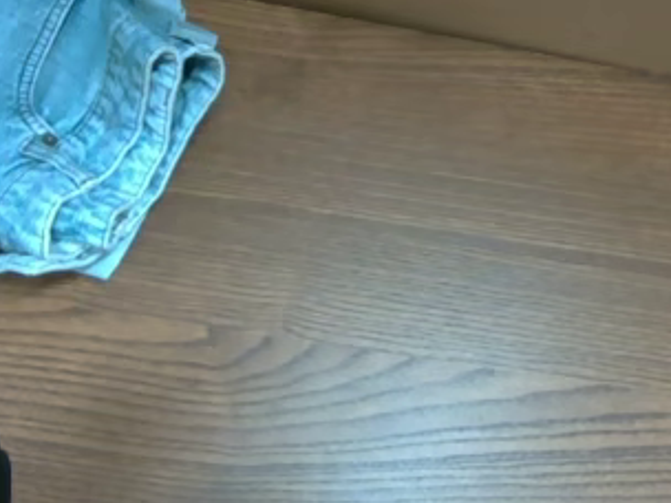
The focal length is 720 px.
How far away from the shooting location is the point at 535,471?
17.85 inches

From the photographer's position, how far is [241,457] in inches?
17.17

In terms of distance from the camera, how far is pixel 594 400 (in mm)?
473

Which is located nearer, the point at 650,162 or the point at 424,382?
the point at 424,382

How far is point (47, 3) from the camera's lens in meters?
0.453

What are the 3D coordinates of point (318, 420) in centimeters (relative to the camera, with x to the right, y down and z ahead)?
(-1.0, 10.4, 44.9)

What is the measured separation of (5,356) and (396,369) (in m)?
0.240

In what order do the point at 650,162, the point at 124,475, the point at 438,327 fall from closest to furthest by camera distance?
the point at 124,475 → the point at 438,327 → the point at 650,162

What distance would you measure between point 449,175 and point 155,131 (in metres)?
0.206

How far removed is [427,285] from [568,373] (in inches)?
4.34

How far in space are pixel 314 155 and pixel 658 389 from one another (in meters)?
0.285

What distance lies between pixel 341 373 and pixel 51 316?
0.183 metres

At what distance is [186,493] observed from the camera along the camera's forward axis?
426 millimetres

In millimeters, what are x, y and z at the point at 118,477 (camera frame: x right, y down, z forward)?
(-126, 131, 425)

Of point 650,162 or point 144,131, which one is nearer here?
point 144,131

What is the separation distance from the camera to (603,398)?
47.4 cm

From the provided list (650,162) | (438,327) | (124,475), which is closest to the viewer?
(124,475)

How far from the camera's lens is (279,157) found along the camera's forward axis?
1.655 feet

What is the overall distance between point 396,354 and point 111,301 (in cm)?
18.4

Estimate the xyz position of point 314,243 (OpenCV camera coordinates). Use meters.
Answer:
(-0.014, -0.006, 0.486)

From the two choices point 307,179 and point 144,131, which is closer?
point 144,131

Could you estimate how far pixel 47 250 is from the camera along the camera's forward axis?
40.3cm

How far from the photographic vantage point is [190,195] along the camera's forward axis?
48.7cm
